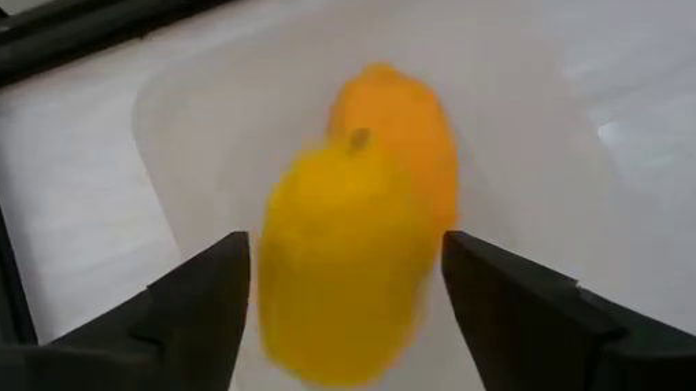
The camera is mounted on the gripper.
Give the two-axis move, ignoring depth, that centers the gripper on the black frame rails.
8.6 centimetres to the left, 6.2 centimetres up

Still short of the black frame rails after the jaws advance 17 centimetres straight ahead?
No

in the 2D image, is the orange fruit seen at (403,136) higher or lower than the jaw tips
Higher

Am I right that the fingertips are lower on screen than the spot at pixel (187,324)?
No

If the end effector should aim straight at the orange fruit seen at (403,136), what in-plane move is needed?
2.3 centimetres to the right, 1.8 centimetres up

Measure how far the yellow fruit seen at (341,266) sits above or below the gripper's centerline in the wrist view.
0.6 centimetres down

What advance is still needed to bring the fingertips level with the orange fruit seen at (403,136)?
~5.0 centimetres

